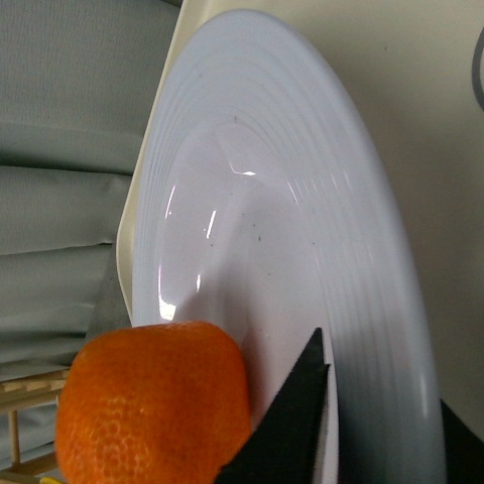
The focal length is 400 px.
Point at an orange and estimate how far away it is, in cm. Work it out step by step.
Location: (154, 410)
Endpoints: (59, 402), (248, 402)
Span in the image = 248 - 59 = 189 px
Actual span ≈ 6.2 cm
Distance = focal length * actual span / span in the image = 400 * 6.2 / 189 = 13.1 cm
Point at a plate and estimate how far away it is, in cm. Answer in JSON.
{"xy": [271, 239], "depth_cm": 14.8}
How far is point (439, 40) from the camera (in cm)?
10.1
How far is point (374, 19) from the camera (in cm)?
11.5
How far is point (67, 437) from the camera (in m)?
0.12
